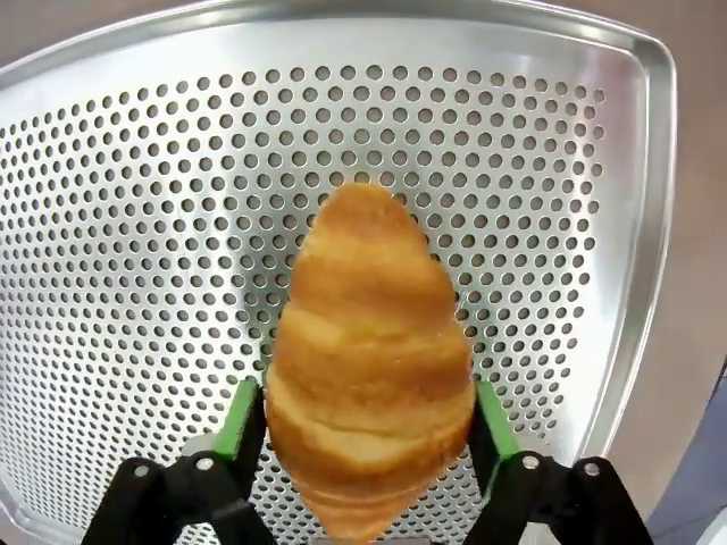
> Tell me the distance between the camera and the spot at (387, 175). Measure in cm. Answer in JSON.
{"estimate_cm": 13.3}
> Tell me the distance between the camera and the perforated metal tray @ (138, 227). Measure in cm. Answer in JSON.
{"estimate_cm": 13.7}
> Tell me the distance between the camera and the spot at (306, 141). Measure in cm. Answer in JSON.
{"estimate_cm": 12.9}
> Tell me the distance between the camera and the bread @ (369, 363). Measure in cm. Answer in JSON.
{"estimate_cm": 10.1}
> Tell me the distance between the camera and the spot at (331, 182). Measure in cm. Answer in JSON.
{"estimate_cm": 13.3}
